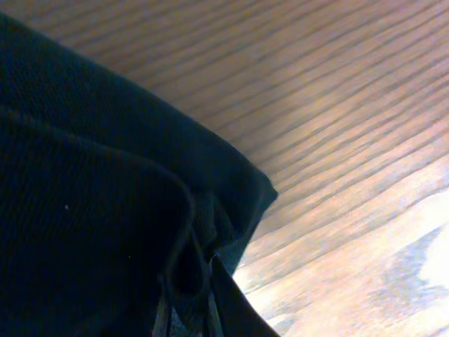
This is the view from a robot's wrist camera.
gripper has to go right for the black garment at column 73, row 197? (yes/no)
No
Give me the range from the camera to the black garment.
Roughly 9.3 centimeters from the viewpoint.
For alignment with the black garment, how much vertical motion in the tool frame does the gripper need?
2.4 centimeters up relative to the gripper axis.
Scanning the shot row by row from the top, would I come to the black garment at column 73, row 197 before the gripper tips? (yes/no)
Yes.
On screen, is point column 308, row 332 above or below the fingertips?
In the photo, point column 308, row 332 is below the fingertips.
